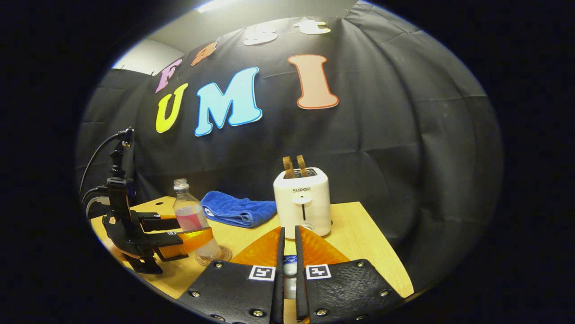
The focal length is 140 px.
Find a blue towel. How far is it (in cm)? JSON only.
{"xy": [244, 213], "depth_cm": 39.1}
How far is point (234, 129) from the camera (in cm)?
52.1
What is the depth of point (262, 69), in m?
0.48
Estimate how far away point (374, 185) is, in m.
0.45
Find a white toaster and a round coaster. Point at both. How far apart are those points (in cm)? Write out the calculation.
White toaster: pixel (300, 191), depth ≈ 27.8 cm
Round coaster: pixel (226, 252), depth ≈ 23.9 cm
Gap across the image ≈ 22.1 cm
Depth gap = 27.8 − 23.9 = 3.9 cm
Distance = √(gap across the image² + depth gap²) = √(22.1² + 3.9²) = 22.4 cm
